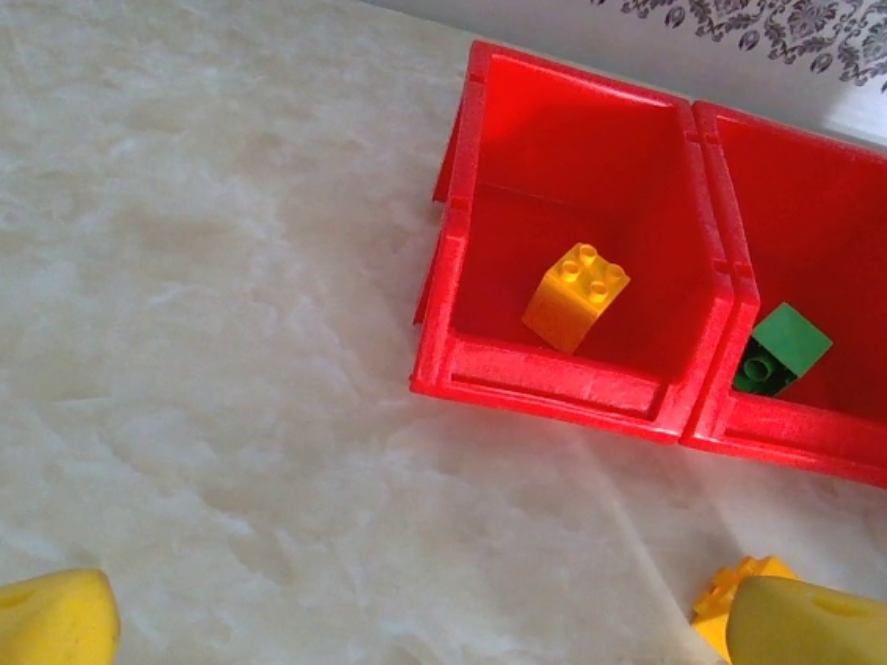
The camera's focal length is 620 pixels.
If the gripper swept sideways toward the yellow lego seen at x=582, y=284, which of its sides, left or right, would the gripper reach last, as seen from the camera? -> Right.
Trading the positions of the yellow lego seen at x=582, y=284 and the green lego seen at x=784, y=347, which of them, the green lego seen at x=784, y=347 or the yellow lego seen at x=582, y=284, moves to the right? -> The yellow lego.
Which side of the image is free of the green lego seen at x=784, y=347, right or left? -> Left.
